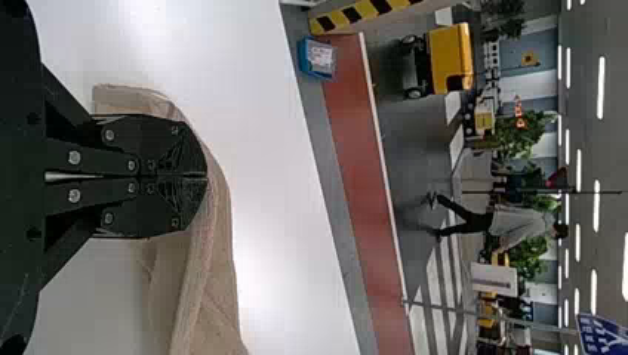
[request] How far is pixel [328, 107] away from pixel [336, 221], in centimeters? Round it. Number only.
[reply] 84
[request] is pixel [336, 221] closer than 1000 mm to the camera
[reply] no
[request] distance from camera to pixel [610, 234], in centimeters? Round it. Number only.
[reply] 639
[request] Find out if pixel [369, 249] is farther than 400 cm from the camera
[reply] no
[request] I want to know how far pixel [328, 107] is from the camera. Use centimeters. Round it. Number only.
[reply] 233
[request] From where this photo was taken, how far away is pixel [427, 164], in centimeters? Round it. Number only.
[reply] 485
